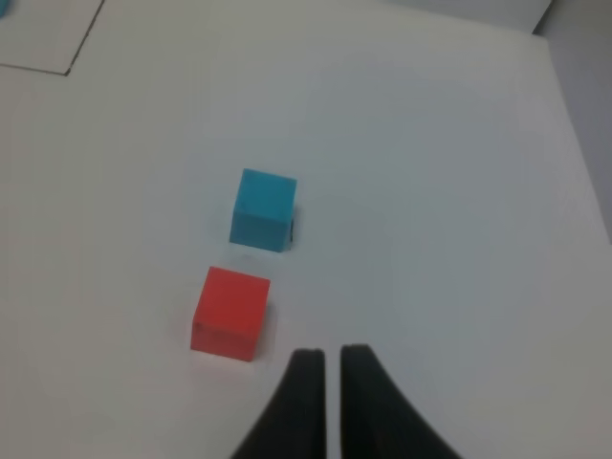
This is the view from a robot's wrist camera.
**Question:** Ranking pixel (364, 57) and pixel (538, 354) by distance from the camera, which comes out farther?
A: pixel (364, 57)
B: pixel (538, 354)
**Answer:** A: pixel (364, 57)

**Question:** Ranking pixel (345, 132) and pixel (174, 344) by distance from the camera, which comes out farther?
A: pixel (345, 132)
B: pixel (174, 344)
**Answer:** A: pixel (345, 132)

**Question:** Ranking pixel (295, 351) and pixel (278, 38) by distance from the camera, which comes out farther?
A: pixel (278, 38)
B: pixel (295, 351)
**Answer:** A: pixel (278, 38)

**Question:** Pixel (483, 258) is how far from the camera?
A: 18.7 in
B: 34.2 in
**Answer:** A: 18.7 in

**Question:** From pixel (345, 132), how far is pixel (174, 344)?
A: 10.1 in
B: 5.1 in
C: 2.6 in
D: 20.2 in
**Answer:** A: 10.1 in

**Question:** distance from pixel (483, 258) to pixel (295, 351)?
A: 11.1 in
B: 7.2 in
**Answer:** B: 7.2 in

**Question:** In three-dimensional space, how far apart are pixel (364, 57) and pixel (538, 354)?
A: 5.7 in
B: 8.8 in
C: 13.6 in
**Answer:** C: 13.6 in

